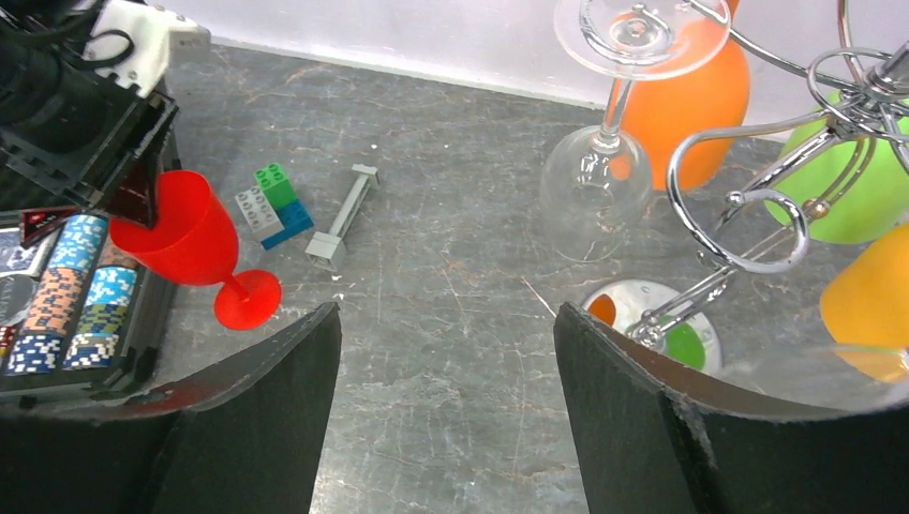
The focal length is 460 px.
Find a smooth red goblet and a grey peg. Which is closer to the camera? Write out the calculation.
Smooth red goblet: at (188, 248), depth: about 37.0 cm
Grey peg: at (326, 251), depth: about 50.8 cm
Comparison: 37.0 < 50.8
Closer to the camera: smooth red goblet
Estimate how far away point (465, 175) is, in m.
0.59
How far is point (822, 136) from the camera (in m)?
0.21
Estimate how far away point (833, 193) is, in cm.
25.9
